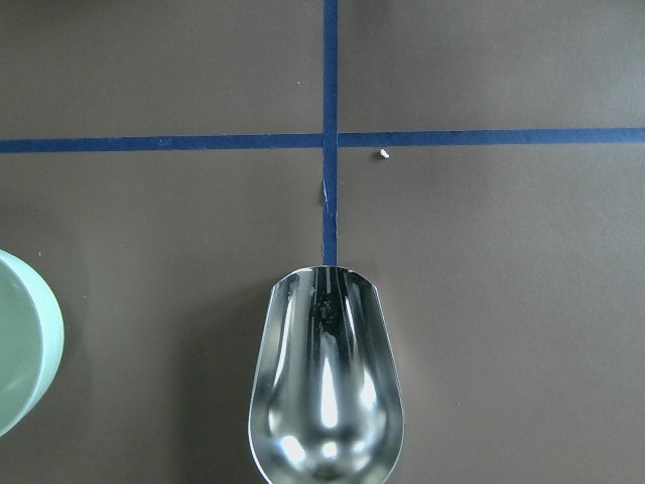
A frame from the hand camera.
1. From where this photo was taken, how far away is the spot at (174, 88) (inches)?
13.3 inches
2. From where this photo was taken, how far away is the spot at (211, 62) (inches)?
13.2 inches
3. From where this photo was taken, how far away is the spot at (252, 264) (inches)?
13.1 inches
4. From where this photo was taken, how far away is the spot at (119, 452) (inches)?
13.4 inches
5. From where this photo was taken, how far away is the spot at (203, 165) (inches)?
13.2 inches
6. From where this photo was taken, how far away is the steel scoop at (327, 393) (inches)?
11.8 inches
